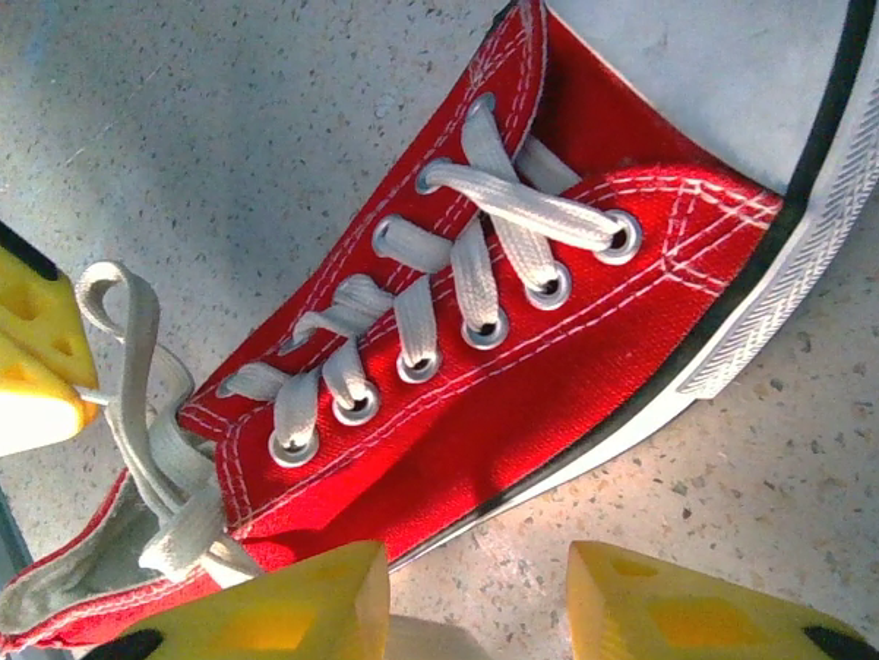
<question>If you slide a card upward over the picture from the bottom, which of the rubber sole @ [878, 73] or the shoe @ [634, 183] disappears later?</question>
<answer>the rubber sole</answer>
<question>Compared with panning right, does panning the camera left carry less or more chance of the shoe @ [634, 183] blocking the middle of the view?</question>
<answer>less</answer>
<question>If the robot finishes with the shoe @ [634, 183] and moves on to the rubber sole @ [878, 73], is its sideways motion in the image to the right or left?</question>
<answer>right</answer>
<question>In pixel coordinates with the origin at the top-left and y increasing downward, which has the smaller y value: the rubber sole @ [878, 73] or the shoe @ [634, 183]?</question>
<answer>the rubber sole</answer>
